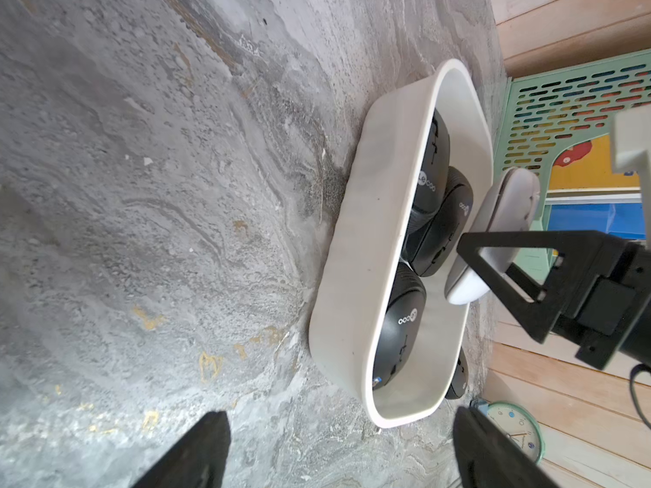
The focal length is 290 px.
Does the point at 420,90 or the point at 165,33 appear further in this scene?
the point at 420,90

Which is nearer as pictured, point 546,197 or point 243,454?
point 243,454

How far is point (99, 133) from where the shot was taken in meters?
0.120

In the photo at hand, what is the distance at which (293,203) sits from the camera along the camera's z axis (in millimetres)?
192

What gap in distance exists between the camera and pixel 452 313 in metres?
0.274

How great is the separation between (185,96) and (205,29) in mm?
32

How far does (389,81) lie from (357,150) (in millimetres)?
80

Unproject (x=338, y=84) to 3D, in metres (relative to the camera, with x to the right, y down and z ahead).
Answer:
(0.010, -0.107, 0.212)

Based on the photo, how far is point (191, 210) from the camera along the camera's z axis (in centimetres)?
14.8

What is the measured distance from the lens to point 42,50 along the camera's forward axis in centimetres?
10.8

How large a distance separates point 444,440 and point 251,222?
49.9 centimetres

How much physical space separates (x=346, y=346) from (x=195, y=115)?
14.1 cm

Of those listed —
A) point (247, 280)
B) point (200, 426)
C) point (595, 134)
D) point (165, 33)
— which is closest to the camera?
point (200, 426)

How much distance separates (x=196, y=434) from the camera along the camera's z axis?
8.0 cm

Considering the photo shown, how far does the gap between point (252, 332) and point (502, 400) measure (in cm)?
66.9

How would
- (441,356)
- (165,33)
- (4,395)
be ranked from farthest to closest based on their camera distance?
(441,356) > (165,33) > (4,395)

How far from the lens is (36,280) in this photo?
11.2 cm

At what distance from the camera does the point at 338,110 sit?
8.40 inches

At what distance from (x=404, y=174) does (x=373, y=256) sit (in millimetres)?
50

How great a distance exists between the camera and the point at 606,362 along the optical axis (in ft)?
0.459

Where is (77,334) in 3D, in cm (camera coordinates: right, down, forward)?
(-9.9, 3.4, 12.1)

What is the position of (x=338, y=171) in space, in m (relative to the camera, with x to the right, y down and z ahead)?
(0.010, -0.051, 0.220)
